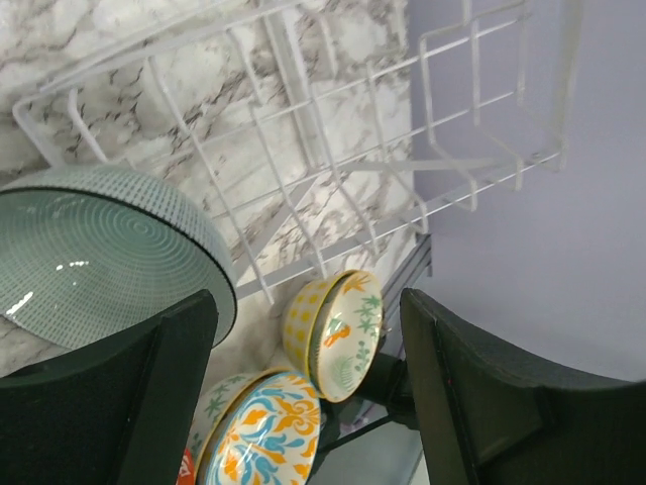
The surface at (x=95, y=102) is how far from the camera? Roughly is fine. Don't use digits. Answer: Two hundred six millimetres
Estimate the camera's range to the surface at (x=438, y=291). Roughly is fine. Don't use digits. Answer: Seven hundred seventy millimetres
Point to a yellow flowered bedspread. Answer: Not in the image
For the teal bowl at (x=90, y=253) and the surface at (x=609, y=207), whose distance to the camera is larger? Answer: The surface at (x=609, y=207)
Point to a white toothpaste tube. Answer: Not in this picture
